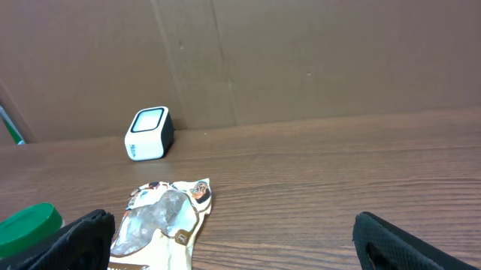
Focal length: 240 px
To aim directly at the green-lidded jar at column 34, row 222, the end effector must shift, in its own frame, down.
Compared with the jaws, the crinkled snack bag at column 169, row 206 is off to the left.
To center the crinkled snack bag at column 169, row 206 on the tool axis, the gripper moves 10.2 cm left and 17.4 cm down.
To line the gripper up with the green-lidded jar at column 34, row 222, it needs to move 24.5 cm left.
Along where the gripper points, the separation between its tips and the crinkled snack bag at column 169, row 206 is 20.7 cm.
